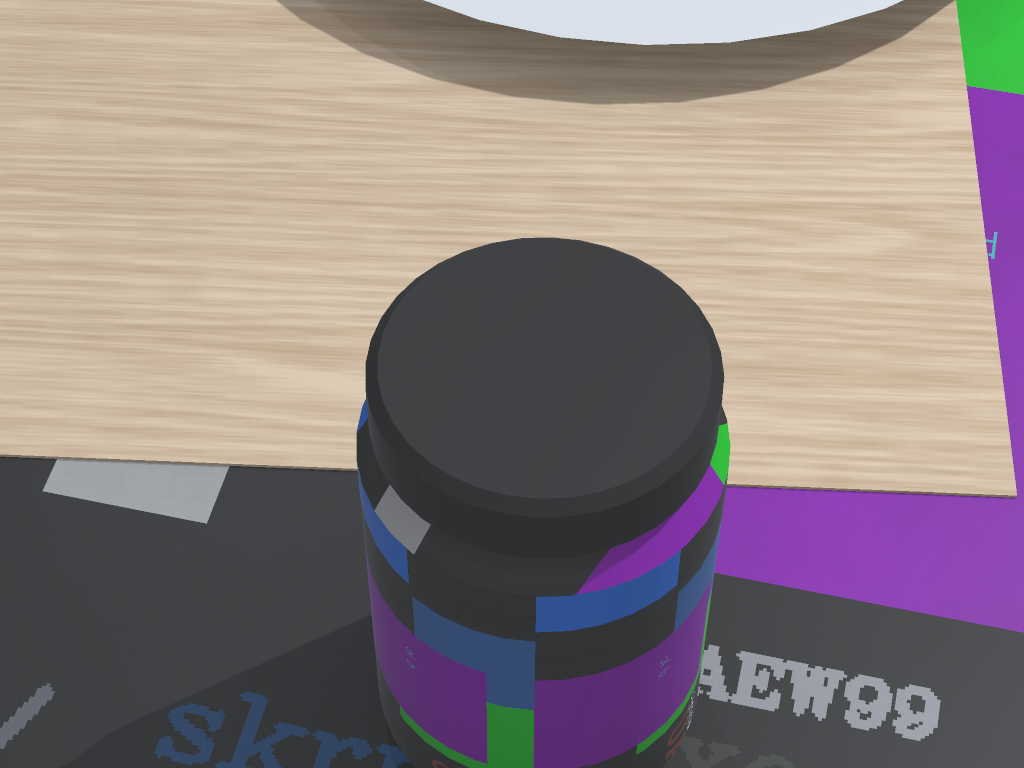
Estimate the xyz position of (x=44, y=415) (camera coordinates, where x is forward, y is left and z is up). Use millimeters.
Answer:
(446, 100, -7)

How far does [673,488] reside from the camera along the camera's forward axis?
1.045ft

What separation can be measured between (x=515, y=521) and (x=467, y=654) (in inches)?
1.52

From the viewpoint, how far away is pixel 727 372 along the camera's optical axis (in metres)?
0.453

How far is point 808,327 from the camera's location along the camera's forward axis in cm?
46.1

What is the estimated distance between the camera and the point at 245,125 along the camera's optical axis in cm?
50.1

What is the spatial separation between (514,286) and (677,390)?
0.108ft

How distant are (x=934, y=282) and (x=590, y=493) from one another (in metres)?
0.184

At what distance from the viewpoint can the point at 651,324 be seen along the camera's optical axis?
1.087 ft

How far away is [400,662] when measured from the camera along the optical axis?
36.2 cm

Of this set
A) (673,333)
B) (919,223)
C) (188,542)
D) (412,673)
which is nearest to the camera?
(673,333)

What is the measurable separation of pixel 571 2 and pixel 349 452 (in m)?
0.137

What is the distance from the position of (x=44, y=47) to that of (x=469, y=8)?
0.107 m

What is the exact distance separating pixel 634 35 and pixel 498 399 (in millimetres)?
199

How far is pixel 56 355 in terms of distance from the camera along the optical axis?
45.6 centimetres

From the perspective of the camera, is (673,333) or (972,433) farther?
(972,433)

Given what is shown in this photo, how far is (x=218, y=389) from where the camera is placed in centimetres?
45.0

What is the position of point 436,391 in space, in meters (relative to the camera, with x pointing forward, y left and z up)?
(0.323, 0.012, -0.001)

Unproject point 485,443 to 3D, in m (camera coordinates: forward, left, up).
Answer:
(0.317, 0.004, -0.009)

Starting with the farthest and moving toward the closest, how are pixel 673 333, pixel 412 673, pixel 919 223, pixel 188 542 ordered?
pixel 919 223, pixel 188 542, pixel 412 673, pixel 673 333

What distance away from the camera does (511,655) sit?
1.108 ft

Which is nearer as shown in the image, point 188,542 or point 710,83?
point 188,542
